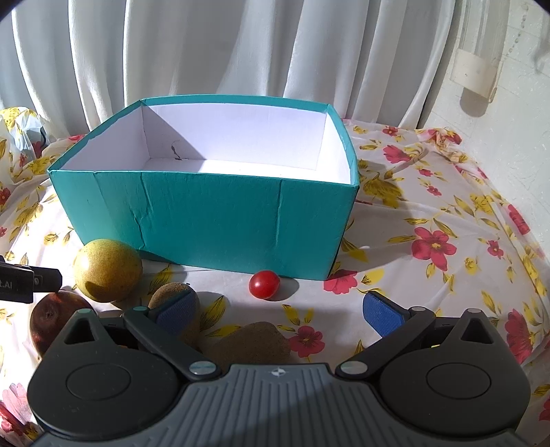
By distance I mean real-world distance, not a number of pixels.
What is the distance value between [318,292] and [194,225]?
12.6 centimetres

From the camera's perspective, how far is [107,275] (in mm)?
173

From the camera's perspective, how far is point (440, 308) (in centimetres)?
22.4

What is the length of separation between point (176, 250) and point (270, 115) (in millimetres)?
222

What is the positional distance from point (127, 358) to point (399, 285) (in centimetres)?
25.5

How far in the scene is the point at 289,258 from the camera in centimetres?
22.1

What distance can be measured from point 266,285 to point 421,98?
62.3cm

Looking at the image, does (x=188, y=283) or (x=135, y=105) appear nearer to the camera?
(x=188, y=283)

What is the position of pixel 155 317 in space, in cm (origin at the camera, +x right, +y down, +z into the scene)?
(-4.9, 3.4, 9.0)

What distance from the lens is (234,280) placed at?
9.28 inches

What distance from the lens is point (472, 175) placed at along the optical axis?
432mm

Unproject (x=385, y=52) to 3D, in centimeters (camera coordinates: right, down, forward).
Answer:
(23.6, -39.7, 43.0)

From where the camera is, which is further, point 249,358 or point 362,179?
point 362,179

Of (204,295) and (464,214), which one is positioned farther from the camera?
(464,214)

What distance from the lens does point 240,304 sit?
21.8 centimetres

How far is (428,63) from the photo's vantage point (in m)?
0.45

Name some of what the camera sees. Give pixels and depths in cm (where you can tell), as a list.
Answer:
- yellow round fruit (107, 270): 17.4 cm
- kiwi (168, 296)
- teal box (206, 210): 18.6 cm
- red apple (52, 316)
- cherry tomato (264, 284): 21.4 cm
- flowered bench (429, 220): 32.5 cm

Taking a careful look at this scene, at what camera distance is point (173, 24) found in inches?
12.96
